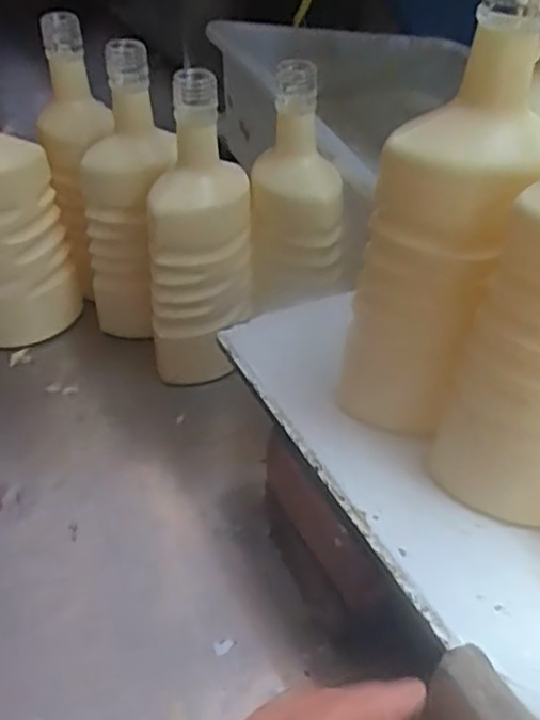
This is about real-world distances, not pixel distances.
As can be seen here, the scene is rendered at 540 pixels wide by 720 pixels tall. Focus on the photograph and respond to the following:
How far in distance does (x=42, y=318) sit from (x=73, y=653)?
1.040 feet

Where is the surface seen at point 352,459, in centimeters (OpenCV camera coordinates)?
(4.9, 5.8, 41.5)

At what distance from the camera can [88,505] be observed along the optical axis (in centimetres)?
53.2

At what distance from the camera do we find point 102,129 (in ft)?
1.939

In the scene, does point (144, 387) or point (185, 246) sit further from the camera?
point (144, 387)

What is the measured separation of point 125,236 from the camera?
60.9 cm

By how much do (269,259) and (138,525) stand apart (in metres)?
0.239

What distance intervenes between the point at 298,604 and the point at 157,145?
367 mm

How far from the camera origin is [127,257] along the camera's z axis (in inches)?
24.48

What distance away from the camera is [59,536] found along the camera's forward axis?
1.655 ft

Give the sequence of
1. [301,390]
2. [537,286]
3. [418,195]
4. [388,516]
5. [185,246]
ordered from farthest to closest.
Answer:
[185,246] → [301,390] → [388,516] → [418,195] → [537,286]

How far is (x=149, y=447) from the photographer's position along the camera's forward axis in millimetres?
579

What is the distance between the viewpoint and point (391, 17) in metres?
1.038

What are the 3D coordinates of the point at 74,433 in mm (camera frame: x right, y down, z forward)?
(-159, 60, 588)

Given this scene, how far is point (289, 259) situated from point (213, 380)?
130mm

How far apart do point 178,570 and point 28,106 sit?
0.824 metres

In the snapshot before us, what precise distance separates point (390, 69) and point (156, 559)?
0.704 metres

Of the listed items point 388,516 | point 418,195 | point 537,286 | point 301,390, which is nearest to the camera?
point 537,286

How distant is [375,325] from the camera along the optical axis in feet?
1.318

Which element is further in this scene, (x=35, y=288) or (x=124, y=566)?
(x=35, y=288)

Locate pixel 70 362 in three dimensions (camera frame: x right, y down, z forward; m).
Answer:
(-0.177, 0.002, 0.643)

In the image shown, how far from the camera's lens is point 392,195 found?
1.138 ft

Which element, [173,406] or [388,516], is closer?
[388,516]
